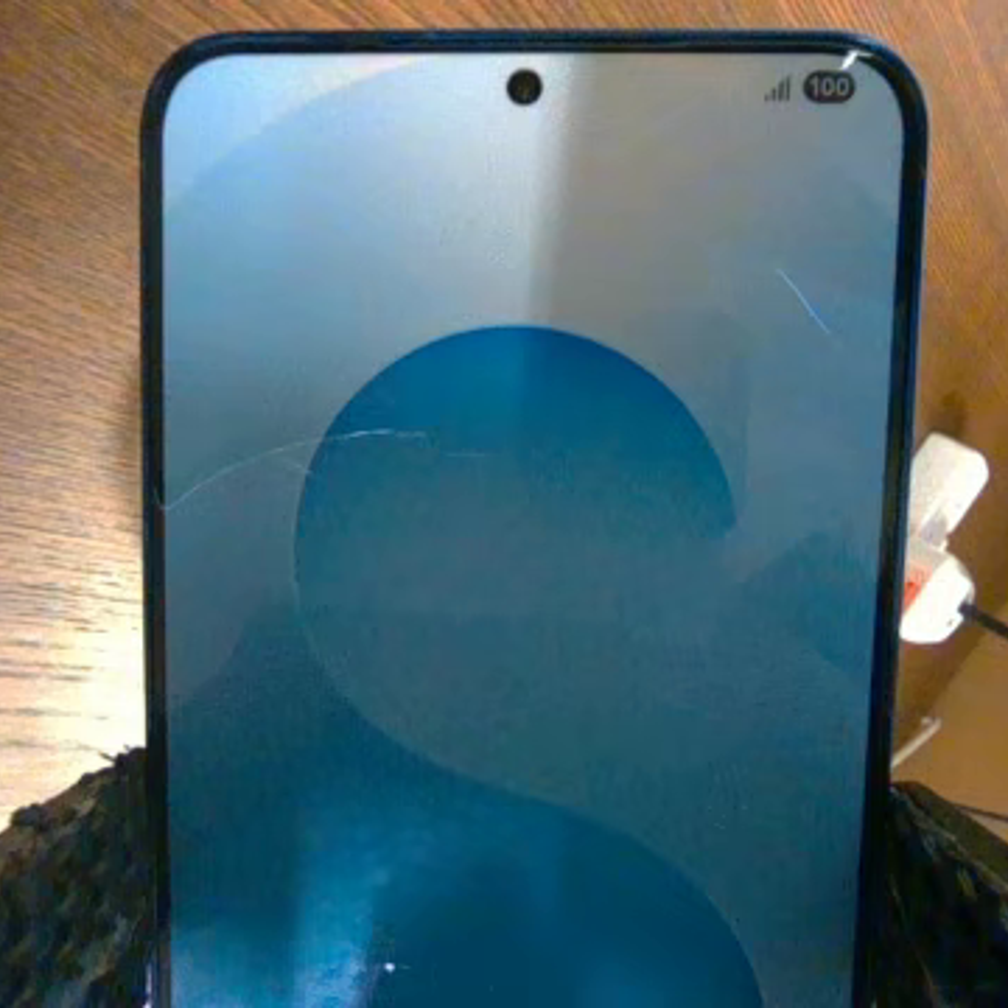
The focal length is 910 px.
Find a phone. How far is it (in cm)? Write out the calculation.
Pixel: (533, 253)
Edge pixels: (147, 520), (900, 520)
Span in the image = 900 - 147 = 753 px
Actual span ≈ 7.6 cm
Distance = focal length × actual span / span in the image = 910 × 7.6 / 753 = 9.2 cm
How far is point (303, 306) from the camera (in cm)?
9.1
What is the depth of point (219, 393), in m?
0.09
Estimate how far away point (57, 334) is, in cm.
18.1
